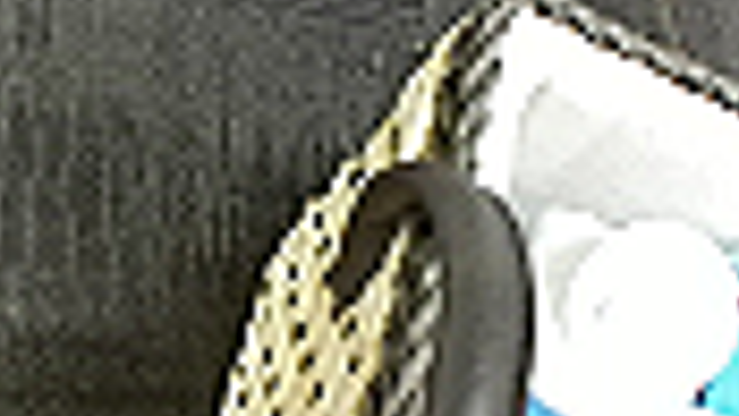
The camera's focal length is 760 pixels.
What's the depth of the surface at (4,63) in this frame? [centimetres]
I'd estimate 33.2 centimetres.

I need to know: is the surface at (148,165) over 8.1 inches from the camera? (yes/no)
yes

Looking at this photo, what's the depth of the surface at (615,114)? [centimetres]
I'd say 23.6 centimetres.

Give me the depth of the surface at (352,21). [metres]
Roughly 0.434 metres from the viewpoint.

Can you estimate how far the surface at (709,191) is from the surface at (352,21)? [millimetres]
239 millimetres or so.

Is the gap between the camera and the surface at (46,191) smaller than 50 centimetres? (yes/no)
yes

